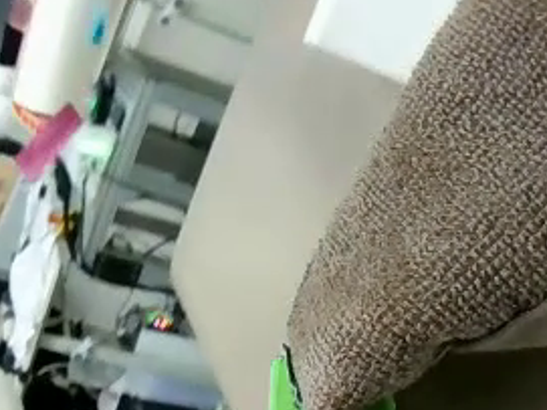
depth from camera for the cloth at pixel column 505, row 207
~110 mm.

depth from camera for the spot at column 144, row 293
~2393 mm.

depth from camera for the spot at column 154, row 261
~2301 mm.

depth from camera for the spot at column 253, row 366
~646 mm.

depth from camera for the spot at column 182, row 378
~2386 mm.

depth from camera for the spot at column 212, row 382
~2408 mm.

